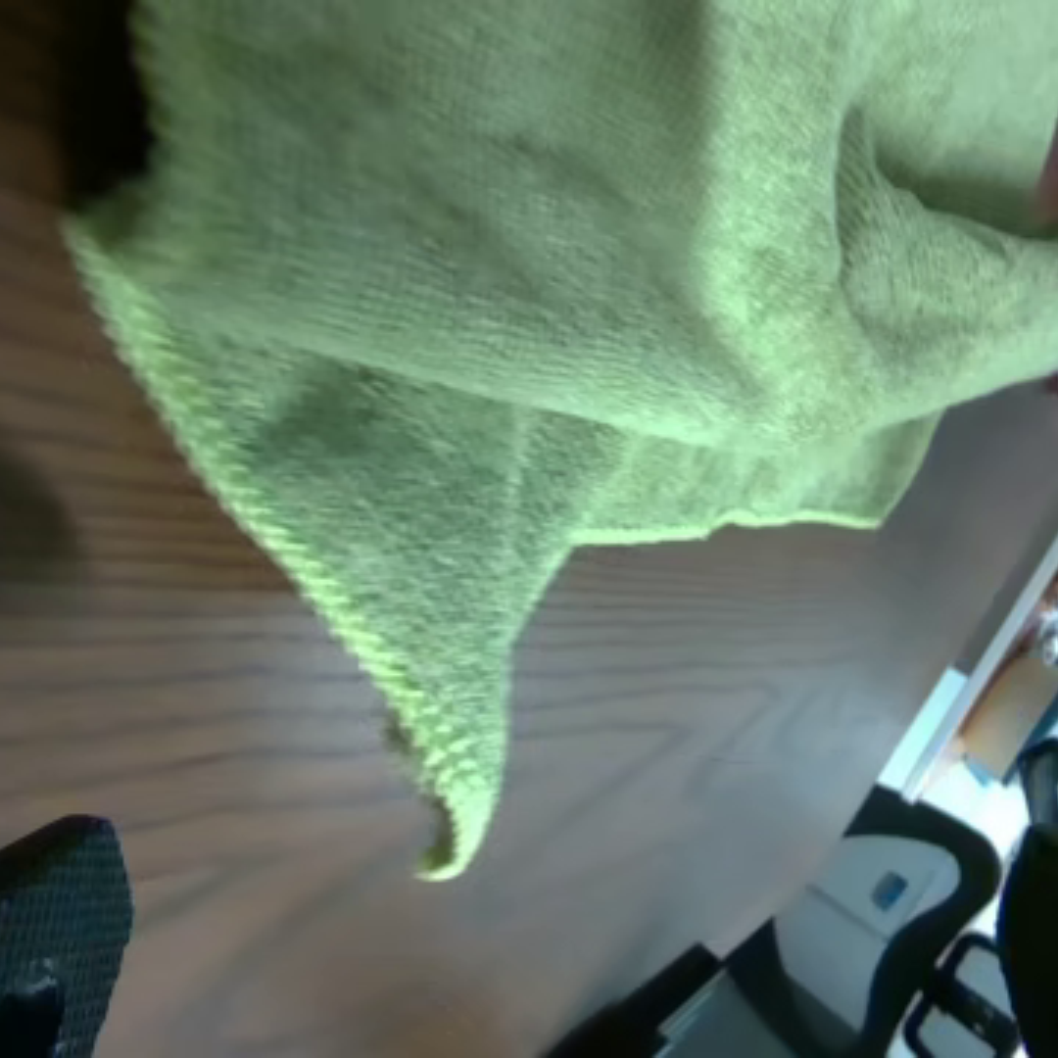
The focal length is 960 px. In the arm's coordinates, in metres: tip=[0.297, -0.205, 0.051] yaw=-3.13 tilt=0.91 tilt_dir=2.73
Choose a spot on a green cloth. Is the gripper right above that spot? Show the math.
Green cloth: at (562, 268)
Going straight down, the gripper lands at: (184, 564)
Error right in the image ≈ 0.049 m
Error up in the image ≈ 0.030 m
Image right, in the arm's axes = (cos(yaw), sin(yaw)) = (cos(-3.13), sin(-3.13)) = (-1.000, -0.012)
Image up, in the arm's axes = (-sin(yaw), cos(yaw)) = (0.012, -1.000)
Move = error right × image right + error up × image up = 0.049 × (-1.000, -0.012) + 0.030 × (0.012, -1.000) = (-0.049, -0.031) m
Goal = tip + move = (0.297, -0.205) + (-0.049, -0.031) = (0.248, -0.236) m
Distance to move = √((-0.049)² + (-0.031)²) = 0.058 m
Lined up (within 0.02 m)? 0.058 ≥ 0.02, so no
